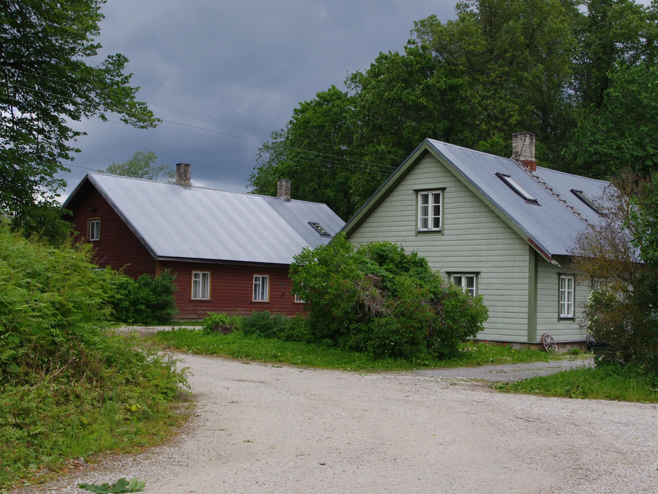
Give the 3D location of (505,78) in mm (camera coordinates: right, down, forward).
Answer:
(10381, -9887, 41931)

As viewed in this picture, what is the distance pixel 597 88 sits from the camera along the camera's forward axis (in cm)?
4578

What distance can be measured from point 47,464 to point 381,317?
10.4 meters

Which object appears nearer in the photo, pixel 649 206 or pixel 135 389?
pixel 135 389

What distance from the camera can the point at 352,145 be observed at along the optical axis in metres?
44.5

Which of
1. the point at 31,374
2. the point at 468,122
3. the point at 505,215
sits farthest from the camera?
the point at 468,122

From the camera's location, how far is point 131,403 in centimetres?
876

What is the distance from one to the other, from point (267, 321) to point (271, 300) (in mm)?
14463

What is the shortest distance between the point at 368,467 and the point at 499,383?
730 centimetres

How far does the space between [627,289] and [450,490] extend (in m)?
9.30

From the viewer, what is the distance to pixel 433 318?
16.8 meters

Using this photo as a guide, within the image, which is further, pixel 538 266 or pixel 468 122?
pixel 468 122

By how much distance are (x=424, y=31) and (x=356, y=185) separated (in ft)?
33.1

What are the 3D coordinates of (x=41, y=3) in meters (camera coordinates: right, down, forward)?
(-10.05, -8.50, 24.85)

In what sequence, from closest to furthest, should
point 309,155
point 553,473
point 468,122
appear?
point 553,473
point 468,122
point 309,155

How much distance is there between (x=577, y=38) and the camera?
4358cm

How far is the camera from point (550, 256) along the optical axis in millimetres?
20989

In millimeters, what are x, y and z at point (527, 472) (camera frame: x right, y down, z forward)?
(1899, 2160, 6838)

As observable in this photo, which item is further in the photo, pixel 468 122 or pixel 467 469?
pixel 468 122

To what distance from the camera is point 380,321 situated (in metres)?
16.3

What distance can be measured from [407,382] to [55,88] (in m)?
19.7

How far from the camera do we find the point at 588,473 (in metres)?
6.83

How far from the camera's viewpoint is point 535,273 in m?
22.0
